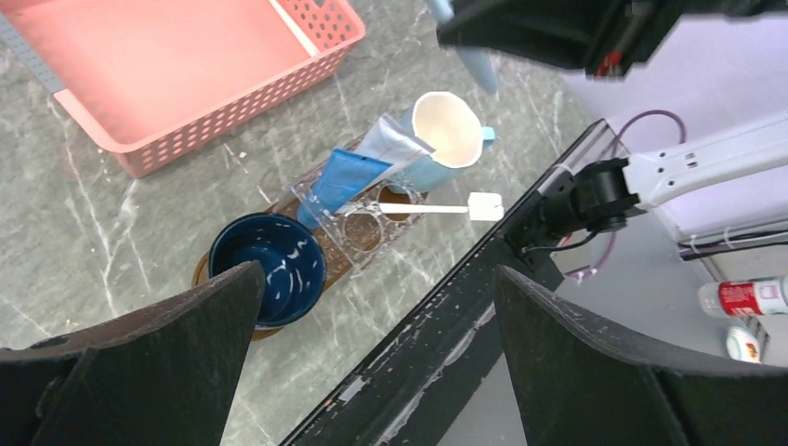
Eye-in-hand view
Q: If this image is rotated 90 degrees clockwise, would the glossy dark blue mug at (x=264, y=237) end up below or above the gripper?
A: above
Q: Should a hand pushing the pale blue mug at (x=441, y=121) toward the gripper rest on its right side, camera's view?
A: yes
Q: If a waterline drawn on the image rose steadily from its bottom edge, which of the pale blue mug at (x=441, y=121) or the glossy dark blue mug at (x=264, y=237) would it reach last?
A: the pale blue mug
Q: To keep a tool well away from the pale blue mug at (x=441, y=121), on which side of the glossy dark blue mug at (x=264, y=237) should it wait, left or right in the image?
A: left
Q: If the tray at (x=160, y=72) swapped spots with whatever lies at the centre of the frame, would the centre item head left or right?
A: left
